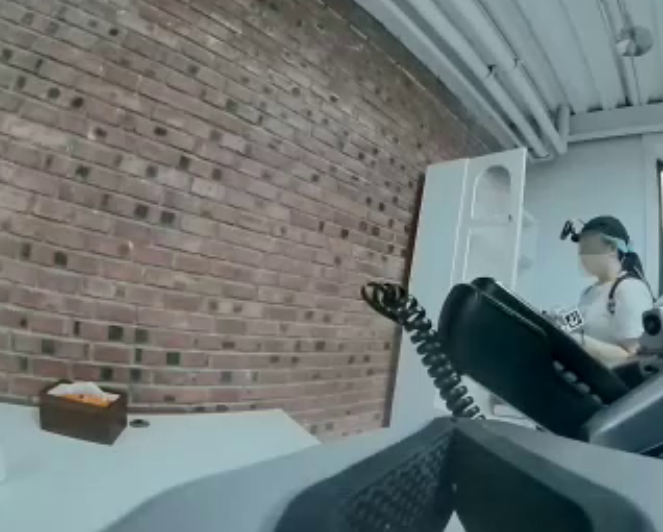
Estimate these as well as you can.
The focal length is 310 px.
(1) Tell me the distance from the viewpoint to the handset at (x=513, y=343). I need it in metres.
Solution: Relative to the camera, the handset at (x=513, y=343) sits at a depth of 0.15 meters.
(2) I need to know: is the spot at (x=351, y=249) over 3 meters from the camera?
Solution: No
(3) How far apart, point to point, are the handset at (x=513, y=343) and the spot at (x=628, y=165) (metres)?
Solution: Straight-line distance, the handset at (x=513, y=343) to the spot at (x=628, y=165): 2.64 meters.
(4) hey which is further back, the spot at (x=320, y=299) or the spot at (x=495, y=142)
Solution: When the spot at (x=320, y=299) and the spot at (x=495, y=142) are compared by camera distance, the farther is the spot at (x=495, y=142).
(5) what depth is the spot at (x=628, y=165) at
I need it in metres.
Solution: From the viewpoint of this photo, the spot at (x=628, y=165) is 1.59 meters away.
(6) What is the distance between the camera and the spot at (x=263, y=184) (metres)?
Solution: The spot at (x=263, y=184) sits 1.17 meters from the camera.
